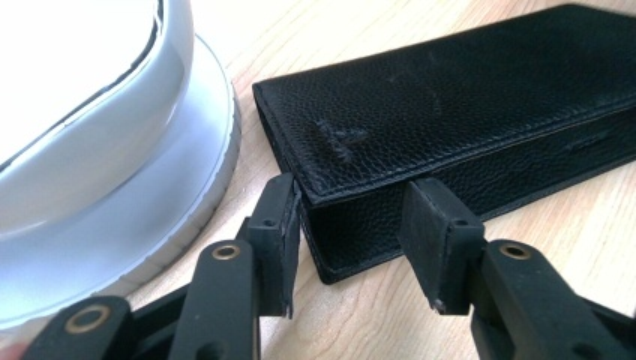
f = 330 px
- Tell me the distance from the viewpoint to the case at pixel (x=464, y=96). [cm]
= 12.5
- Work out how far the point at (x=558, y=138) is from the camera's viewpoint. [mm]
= 136
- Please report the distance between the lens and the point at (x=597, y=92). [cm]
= 12.2
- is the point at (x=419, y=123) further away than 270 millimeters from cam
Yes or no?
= no
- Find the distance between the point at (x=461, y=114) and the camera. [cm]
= 11.6
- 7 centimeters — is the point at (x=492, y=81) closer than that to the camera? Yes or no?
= no
